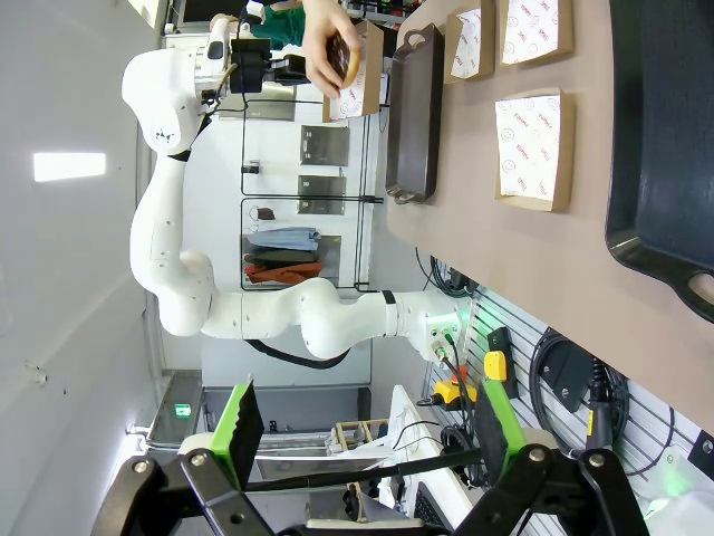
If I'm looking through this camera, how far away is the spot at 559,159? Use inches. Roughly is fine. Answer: 16in.
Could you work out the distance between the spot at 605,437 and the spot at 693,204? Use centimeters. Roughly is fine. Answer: Approximately 35cm.
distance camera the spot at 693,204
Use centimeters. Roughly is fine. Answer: Around 25cm.
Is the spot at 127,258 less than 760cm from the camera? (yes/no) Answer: yes
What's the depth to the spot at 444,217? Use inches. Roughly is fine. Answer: 30in or so.
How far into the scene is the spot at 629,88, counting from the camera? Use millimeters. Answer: About 291mm.
